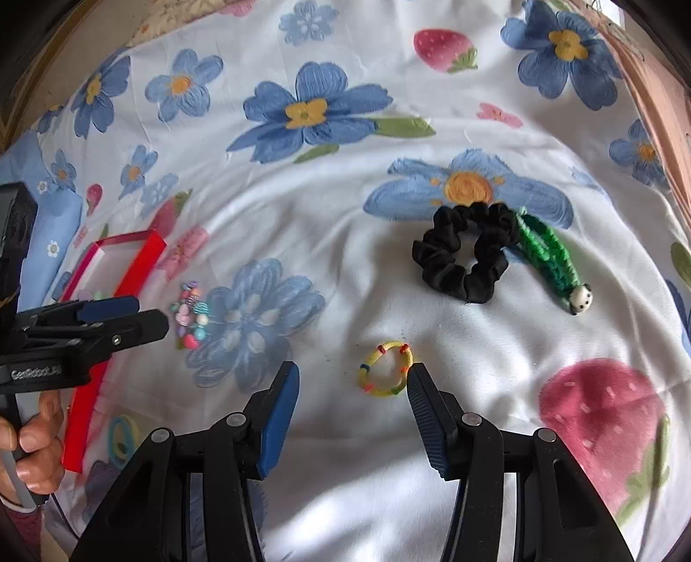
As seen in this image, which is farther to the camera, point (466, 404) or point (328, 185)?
point (328, 185)

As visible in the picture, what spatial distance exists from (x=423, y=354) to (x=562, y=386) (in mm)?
85

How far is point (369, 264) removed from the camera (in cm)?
17.9

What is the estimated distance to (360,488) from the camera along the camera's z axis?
0.088 metres

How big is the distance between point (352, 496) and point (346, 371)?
6.7 cm

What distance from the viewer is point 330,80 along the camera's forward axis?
38.6cm

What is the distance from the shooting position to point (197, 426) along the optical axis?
0.130 metres

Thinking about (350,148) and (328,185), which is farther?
(350,148)

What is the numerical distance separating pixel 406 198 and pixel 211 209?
227 millimetres

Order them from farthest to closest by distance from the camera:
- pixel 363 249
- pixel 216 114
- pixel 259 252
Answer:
pixel 216 114, pixel 259 252, pixel 363 249

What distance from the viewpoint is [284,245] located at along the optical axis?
214 millimetres

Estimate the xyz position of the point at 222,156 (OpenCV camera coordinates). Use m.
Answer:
(-0.208, -0.215, 0.391)

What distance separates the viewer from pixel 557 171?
8.61 inches

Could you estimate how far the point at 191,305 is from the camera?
0.198 metres

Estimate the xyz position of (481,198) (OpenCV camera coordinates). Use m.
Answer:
(0.111, -0.070, 0.195)

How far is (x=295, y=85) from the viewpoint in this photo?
15.40 inches

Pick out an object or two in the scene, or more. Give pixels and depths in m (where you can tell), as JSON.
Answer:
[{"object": "black scrunchie", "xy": [465, 256], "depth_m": 0.153}, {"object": "yellow hair tie", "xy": [384, 370]}, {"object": "green braided clip", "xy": [548, 259], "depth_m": 0.138}]

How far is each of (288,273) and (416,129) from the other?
25.7cm
